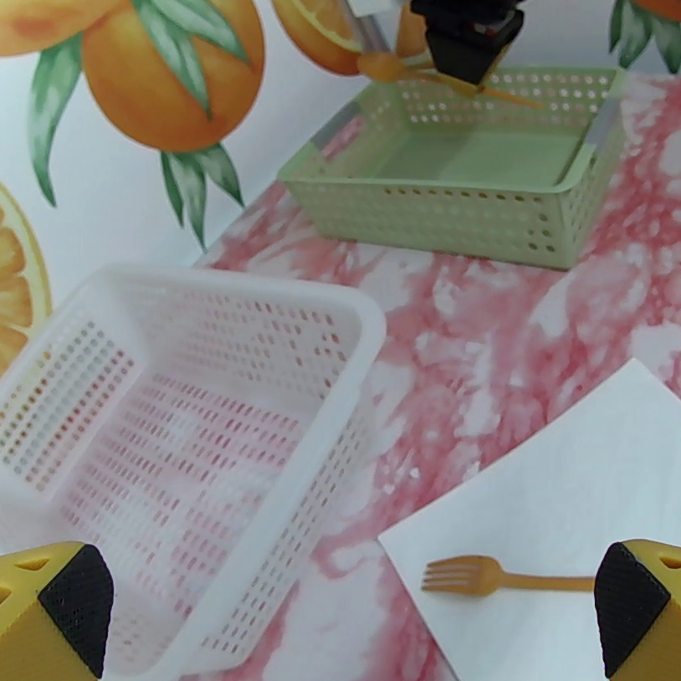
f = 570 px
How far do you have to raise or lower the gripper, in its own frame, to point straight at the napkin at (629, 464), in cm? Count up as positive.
-13.2
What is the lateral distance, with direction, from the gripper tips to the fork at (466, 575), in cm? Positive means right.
7.3
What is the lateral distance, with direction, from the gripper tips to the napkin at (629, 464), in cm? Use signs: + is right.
17.5
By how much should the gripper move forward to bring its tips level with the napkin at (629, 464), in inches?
5.8
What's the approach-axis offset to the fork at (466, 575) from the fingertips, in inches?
4.5
